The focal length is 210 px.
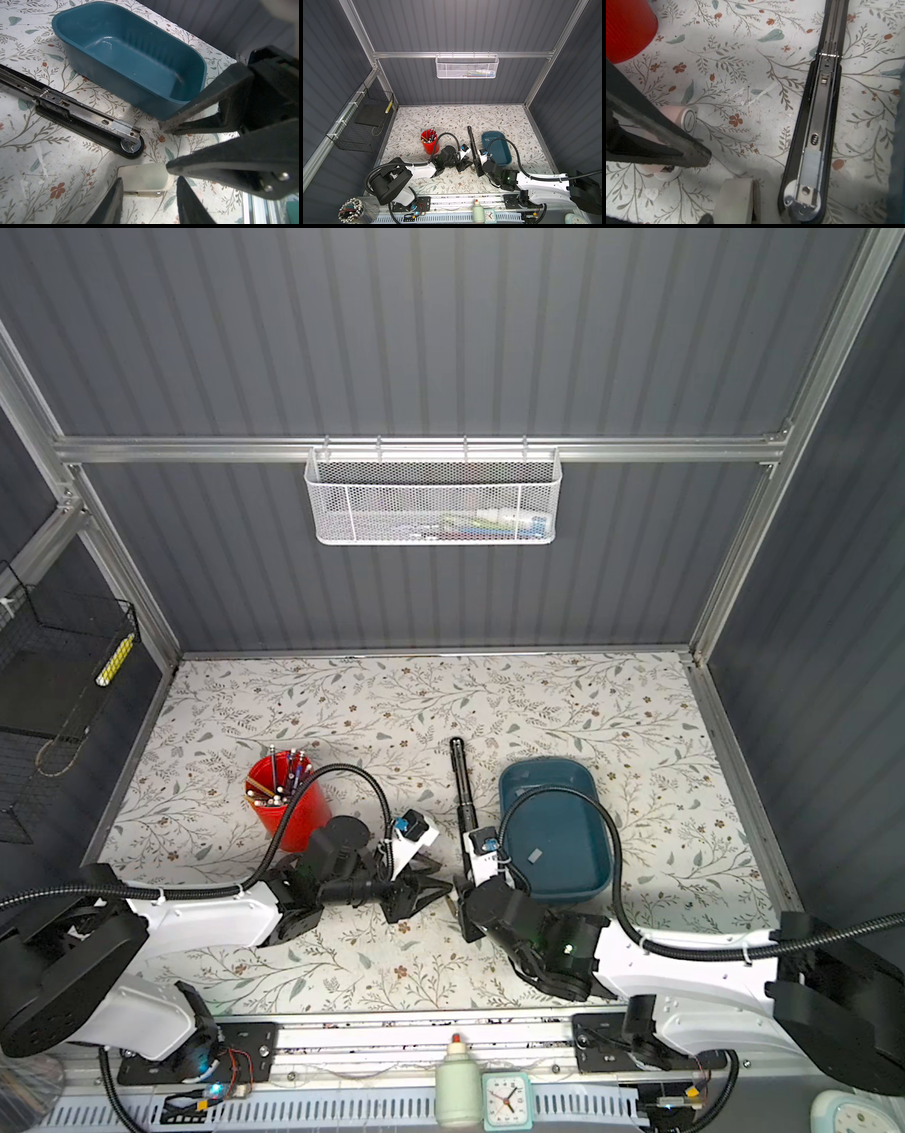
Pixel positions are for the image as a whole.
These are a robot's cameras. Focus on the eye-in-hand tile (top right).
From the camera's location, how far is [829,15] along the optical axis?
0.223 m

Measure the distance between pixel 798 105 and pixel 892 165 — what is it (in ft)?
0.294

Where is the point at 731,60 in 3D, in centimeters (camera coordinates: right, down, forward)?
(-3.0, -5.9, 25.2)

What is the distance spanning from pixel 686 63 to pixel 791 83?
13.4cm

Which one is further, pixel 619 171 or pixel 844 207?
pixel 619 171

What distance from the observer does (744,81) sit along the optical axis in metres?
0.236

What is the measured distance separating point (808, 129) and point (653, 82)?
0.193 meters

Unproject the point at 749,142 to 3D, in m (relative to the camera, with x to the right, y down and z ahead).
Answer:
(-0.006, 0.027, 0.202)

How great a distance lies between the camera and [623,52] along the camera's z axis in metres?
0.270

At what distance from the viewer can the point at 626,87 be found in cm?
10.3

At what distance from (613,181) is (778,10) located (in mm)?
268

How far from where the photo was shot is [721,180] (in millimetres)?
190

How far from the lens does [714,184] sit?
189 mm

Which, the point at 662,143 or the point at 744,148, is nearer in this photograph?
the point at 662,143

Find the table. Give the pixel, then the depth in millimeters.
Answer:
[735,20], 283 millimeters

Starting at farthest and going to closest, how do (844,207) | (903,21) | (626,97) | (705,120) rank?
(903,21)
(705,120)
(844,207)
(626,97)

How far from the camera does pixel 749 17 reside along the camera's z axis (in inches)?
11.10

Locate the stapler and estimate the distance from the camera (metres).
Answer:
[819,105], 0.180 metres

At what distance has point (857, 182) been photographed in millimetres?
174
